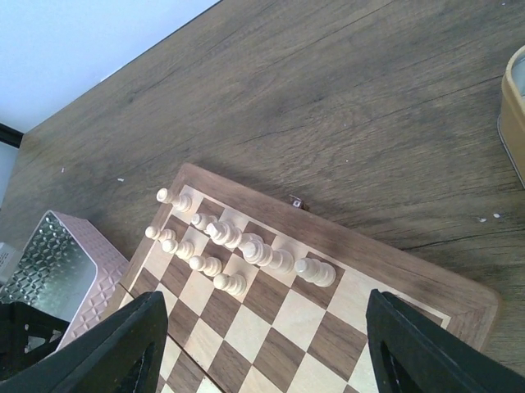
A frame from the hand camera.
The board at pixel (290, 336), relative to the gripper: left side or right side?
The lateral correction needed for the board at pixel (290, 336) is to the right.

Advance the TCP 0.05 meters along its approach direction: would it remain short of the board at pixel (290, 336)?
Yes.

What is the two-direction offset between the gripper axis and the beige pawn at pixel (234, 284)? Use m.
Aligning the claw with the beige pawn at pixel (234, 284) in the gripper's frame takes 0.023 meters to the left and 0.091 meters down.

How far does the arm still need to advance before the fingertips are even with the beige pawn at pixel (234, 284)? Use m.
The along-axis distance from the fingertips to the beige pawn at pixel (234, 284) works out to 0.118 meters.

